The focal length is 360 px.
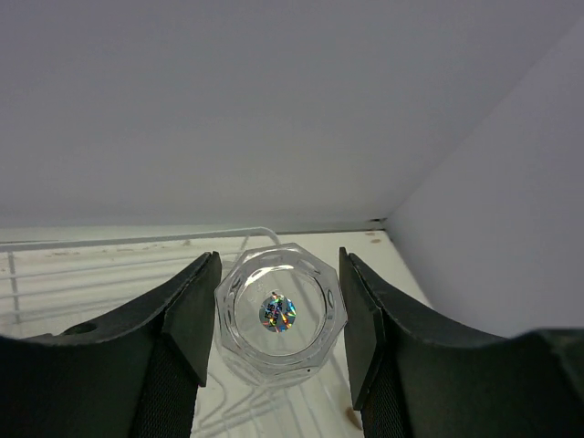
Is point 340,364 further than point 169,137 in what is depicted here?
Yes

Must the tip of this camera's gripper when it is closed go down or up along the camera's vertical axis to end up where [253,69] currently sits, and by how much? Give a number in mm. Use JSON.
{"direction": "up", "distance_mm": 192}

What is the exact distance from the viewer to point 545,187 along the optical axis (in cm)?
58.6

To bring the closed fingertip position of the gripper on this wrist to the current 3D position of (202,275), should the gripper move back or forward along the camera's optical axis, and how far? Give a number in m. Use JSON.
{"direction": "back", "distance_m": 0.026}

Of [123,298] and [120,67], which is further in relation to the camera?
[123,298]

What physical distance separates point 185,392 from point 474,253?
0.692 metres

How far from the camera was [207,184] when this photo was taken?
0.514 meters

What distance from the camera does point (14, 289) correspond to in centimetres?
38.2

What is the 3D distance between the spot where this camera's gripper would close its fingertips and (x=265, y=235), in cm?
47.2

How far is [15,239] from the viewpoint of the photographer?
0.425 metres

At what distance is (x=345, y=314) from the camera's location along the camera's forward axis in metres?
0.131

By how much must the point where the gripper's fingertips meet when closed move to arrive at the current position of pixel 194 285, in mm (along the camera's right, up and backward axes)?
(-25, 4, 35)

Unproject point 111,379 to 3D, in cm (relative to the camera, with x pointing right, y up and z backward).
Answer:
(-3.4, -2.9, -6.4)

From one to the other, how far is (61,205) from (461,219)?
676 mm

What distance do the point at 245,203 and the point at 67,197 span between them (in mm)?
249

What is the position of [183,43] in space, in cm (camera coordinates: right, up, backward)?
(-10.9, 17.1, -33.8)

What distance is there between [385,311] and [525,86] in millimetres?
690

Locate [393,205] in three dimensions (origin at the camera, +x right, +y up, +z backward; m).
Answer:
(0.220, 0.037, -0.815)

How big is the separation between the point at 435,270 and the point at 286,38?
570mm

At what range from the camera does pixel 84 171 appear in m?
0.411

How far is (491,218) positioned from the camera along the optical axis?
0.658 metres

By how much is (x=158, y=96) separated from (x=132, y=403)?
362 mm

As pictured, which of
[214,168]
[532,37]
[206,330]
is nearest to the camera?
[206,330]

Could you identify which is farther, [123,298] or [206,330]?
[123,298]

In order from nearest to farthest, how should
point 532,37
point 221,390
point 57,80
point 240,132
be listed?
1. point 57,80
2. point 221,390
3. point 240,132
4. point 532,37

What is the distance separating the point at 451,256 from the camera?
724 millimetres

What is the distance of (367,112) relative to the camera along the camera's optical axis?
522 millimetres
